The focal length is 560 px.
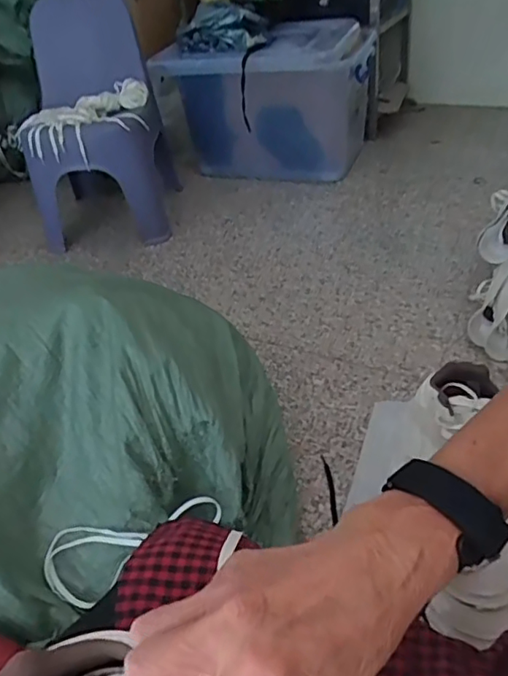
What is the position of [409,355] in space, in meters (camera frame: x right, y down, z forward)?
(0.312, 0.035, 1.116)

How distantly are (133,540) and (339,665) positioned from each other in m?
0.523

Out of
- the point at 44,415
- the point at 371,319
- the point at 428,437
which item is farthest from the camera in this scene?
the point at 371,319

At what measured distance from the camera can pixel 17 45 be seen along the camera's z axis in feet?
6.054

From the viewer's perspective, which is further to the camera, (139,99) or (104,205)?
(104,205)

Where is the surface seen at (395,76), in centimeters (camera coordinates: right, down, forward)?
(52.7, -97.4, 209.1)

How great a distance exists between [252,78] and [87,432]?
1.142 m

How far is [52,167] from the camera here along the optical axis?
1443 mm

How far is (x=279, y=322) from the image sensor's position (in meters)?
1.241

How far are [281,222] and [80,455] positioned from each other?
3.250ft

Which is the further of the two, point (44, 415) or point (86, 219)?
point (86, 219)

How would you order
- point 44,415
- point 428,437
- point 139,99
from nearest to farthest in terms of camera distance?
point 428,437, point 44,415, point 139,99

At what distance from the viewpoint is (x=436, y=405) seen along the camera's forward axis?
674 mm

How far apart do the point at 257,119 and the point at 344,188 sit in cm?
32.7

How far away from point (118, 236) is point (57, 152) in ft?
0.941

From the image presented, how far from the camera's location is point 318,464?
93.9cm

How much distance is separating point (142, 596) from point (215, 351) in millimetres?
522

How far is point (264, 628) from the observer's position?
23.5cm

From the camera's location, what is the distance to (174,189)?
177.2cm

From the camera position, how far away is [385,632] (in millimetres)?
251

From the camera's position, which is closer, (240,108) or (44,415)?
(44,415)

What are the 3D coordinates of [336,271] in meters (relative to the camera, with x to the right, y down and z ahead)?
(0.201, -0.163, 1.372)

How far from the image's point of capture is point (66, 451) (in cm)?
77.6
